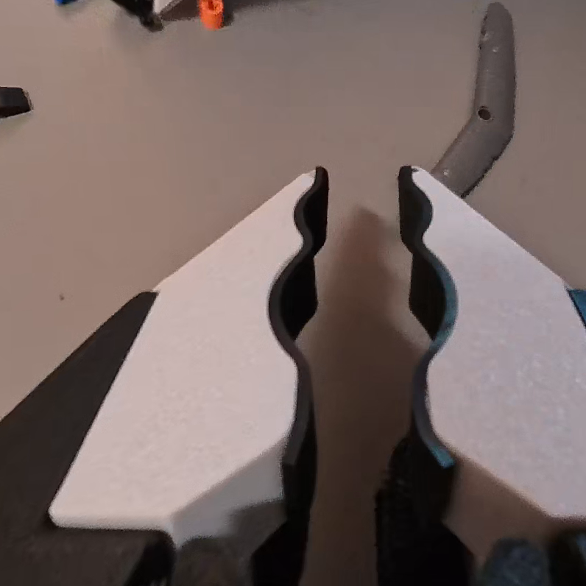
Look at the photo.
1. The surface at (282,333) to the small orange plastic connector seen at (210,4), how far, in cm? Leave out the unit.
16.3
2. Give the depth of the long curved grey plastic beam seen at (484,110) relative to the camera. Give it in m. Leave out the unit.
0.207
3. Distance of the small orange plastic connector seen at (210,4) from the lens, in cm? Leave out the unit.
20.9
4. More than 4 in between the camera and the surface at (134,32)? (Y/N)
Y
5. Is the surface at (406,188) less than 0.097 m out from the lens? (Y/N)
N
